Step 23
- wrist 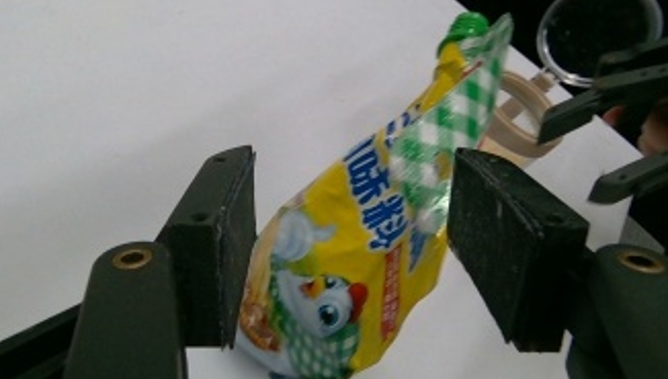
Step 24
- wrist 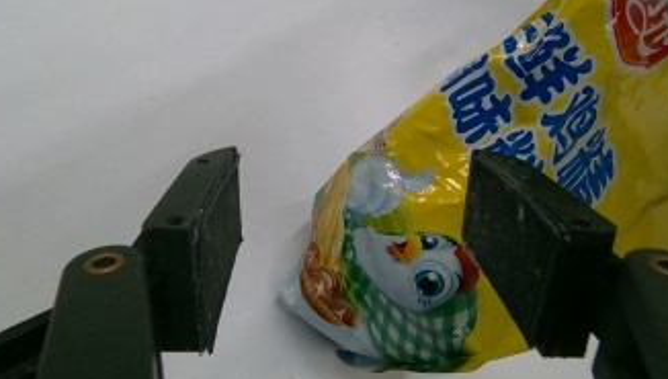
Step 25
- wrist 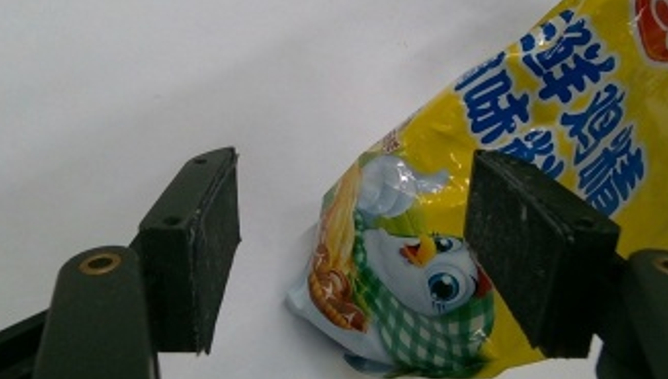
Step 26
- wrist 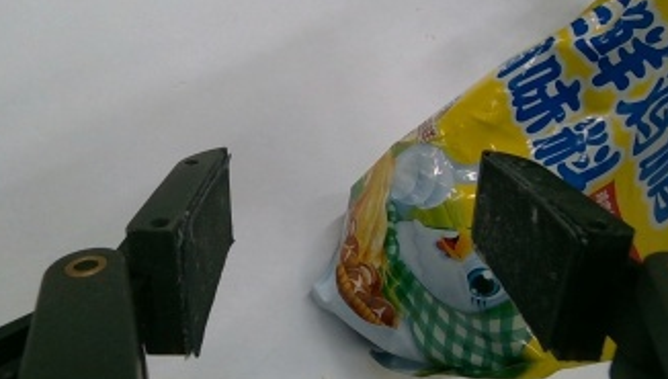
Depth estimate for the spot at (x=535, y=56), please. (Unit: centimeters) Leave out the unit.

15.1

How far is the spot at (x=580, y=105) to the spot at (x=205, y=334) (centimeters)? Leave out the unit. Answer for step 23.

27.0

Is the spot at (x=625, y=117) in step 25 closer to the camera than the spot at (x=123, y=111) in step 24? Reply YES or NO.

YES

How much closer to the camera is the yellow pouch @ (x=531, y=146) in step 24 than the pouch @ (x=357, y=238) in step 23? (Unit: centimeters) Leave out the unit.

5.3

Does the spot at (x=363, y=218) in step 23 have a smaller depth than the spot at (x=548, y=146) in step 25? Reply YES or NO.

NO

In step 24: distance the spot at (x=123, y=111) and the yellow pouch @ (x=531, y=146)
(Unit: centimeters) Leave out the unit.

19.7

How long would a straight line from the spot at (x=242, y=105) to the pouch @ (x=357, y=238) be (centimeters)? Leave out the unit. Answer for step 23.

19.5

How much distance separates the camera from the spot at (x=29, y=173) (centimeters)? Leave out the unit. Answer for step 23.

25.2

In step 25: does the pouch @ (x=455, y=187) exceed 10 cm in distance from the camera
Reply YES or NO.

YES

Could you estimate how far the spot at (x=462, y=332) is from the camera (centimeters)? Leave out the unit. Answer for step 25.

14.4

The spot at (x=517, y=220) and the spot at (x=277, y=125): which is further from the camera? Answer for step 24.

spot at (x=277, y=125)

